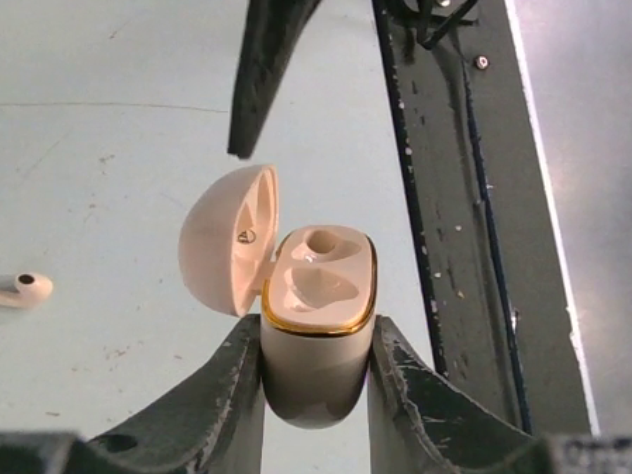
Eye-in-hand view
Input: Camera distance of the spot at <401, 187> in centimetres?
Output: Approx. 39.5 centimeters.
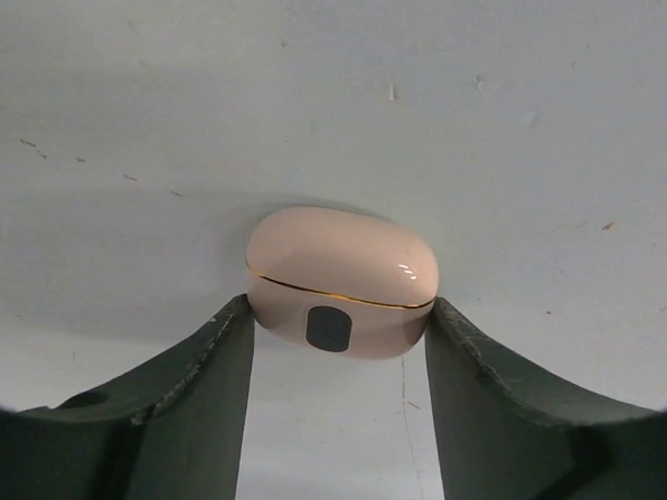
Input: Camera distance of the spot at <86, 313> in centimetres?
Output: Approx. 18.9 centimeters.
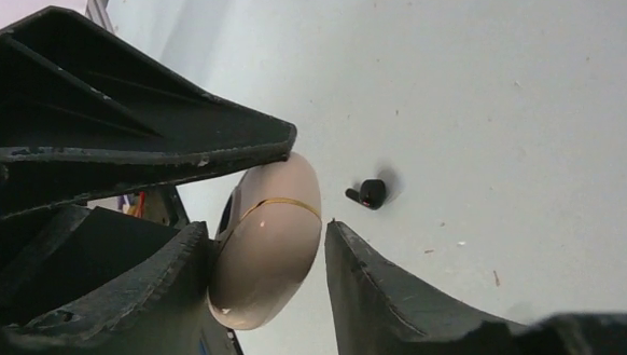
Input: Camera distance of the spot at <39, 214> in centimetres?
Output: Approx. 15.5 centimeters.
